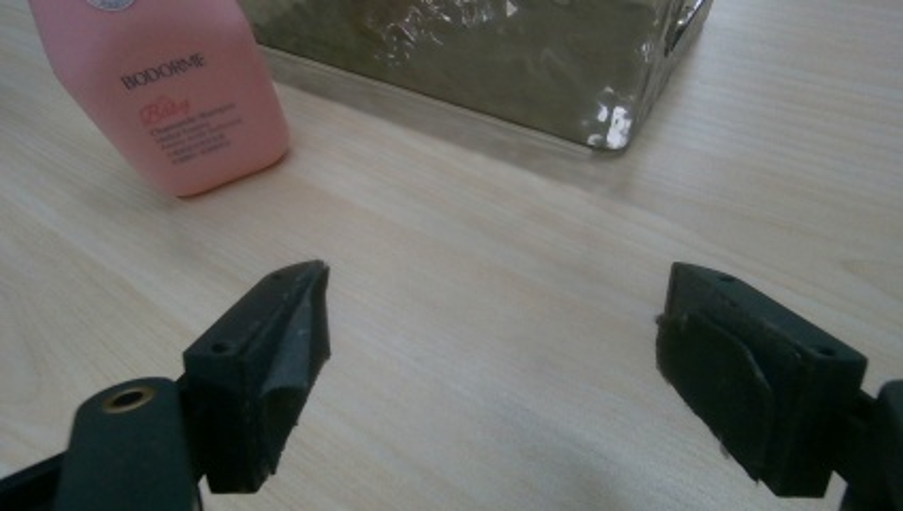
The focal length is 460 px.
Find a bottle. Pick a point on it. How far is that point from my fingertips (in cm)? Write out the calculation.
Where the fingertips would meet: at (487, 282), depth ≈ 11.2 cm
Bottle: at (158, 64), depth ≈ 16.8 cm
Forward = object depth - fingertip depth = 16.8 - 11.2 = 5.6 cm
Right of the fingertips ≈ -11.6 cm
Down from the fingertips ≈ -7.6 cm
Total distance = sqrt(forward^2 + right^2 + down^2) = sqrt(5.6^2 + (-11.6)^2 + (-7.6)^2) = 15.0 cm
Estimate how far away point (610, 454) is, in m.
0.137
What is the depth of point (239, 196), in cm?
21.5
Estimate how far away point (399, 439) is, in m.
0.144
